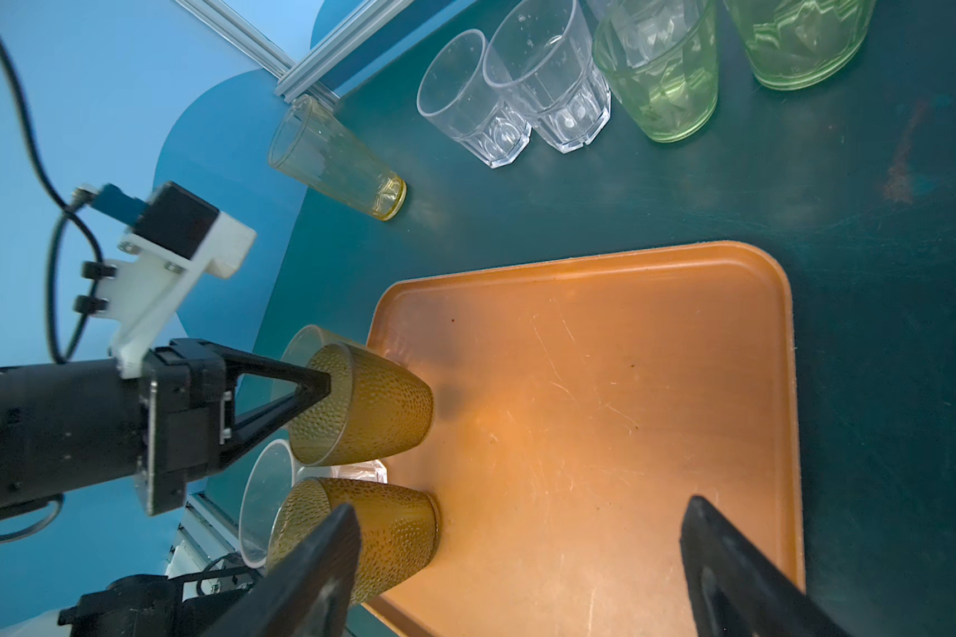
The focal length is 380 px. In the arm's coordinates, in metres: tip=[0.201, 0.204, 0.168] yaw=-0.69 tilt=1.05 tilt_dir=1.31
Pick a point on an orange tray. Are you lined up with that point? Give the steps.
Orange tray: pixel (606, 371)
Spot straight below the gripper: (671, 506)
Gap right in the picture ≈ -0.027 m
Gap up in the picture ≈ 0.077 m
Picture right, in the arm's axes = (cos(yaw), sin(yaw)) = (cos(-0.69), sin(-0.69)) = (0.771, -0.637)
Picture up, in the arm's axes = (-sin(yaw), cos(yaw)) = (0.637, 0.771)
Move = gap right * picture right + gap up * picture up = -0.027 * (0.771, -0.637) + 0.077 * (0.637, 0.771) = (0.028, 0.077) m
New position = tip + move = (0.201, 0.204) + (0.028, 0.077) = (0.229, 0.281) m
Length of the move = sqrt(0.028^2 + 0.077^2) = 0.082 m
Lined up (within 0.02 m)? 0.082 >= 0.02, so no
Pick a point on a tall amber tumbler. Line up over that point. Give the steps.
Tall amber tumbler: pixel (372, 420)
Spot straight below the gripper: (671, 506)
Gap right in the picture ≈ -0.159 m
Gap up in the picture ≈ 0.049 m
Picture right, in the arm's axes = (cos(yaw), sin(yaw)) = (cos(-0.69), sin(-0.69)) = (0.771, -0.637)
Picture up, in the arm's axes = (-sin(yaw), cos(yaw)) = (0.637, 0.771)
Move = gap right * picture right + gap up * picture up = -0.159 * (0.771, -0.637) + 0.049 * (0.637, 0.771) = (-0.091, 0.139) m
New position = tip + move = (0.201, 0.204) + (-0.091, 0.139) = (0.110, 0.343) m
Length of the move = sqrt((-0.091)^2 + 0.139^2) = 0.166 m
Already lined up (within 0.02 m)? 0.166 >= 0.02, so no
